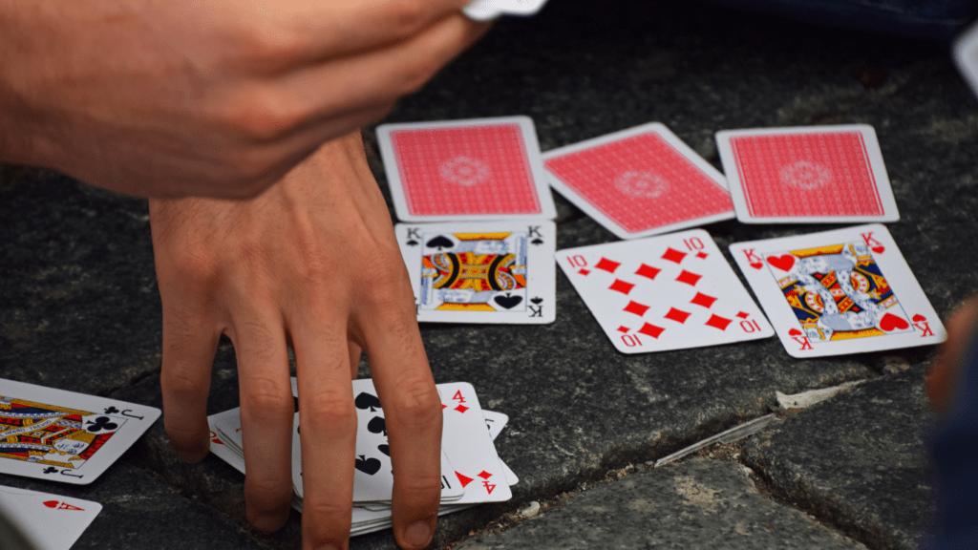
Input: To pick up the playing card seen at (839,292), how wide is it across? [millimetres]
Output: 55 millimetres.
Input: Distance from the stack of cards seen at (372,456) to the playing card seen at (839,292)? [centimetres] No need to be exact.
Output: 22 centimetres.
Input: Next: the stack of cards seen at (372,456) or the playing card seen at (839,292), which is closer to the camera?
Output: The stack of cards.
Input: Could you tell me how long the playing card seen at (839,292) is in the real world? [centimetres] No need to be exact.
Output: 9 centimetres.
